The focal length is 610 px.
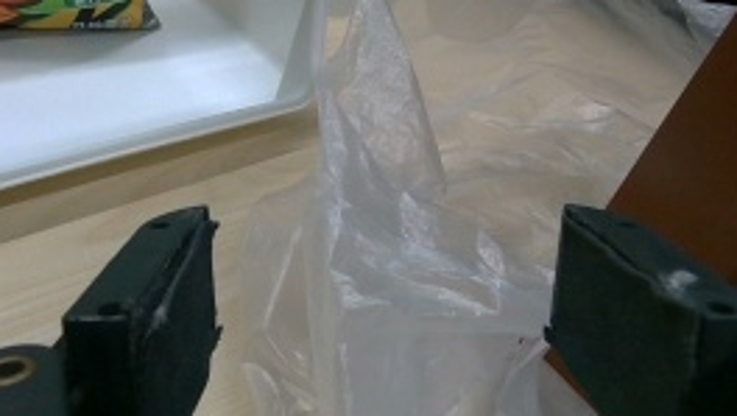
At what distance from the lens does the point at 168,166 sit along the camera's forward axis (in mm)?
277

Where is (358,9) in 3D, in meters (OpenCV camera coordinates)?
(-0.003, -0.056, 0.171)

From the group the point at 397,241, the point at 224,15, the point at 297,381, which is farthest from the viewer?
the point at 224,15

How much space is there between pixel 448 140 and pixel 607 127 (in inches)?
3.25

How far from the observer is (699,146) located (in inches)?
5.86

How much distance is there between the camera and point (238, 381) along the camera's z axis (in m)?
0.205

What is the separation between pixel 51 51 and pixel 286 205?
0.167 meters

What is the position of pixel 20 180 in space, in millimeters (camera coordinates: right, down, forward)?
(-129, -10, 218)

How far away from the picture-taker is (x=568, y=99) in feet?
1.076

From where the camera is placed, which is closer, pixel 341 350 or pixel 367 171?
pixel 341 350

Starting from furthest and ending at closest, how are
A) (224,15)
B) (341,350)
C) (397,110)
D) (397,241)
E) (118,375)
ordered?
(224,15)
(397,110)
(397,241)
(341,350)
(118,375)

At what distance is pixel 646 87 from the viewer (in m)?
0.303

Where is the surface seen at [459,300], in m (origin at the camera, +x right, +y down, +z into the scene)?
(0.019, 0.019, 0.129)

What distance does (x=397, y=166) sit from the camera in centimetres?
16.8

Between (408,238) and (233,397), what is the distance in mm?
92

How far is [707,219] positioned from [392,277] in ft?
0.247

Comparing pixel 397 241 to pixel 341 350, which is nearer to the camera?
pixel 341 350

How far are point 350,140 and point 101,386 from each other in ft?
0.321

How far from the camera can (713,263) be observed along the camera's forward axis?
14.0cm

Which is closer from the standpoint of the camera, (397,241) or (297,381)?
(397,241)

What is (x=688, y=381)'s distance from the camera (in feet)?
0.235

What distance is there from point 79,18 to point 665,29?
0.953 ft

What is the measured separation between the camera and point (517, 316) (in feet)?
0.430
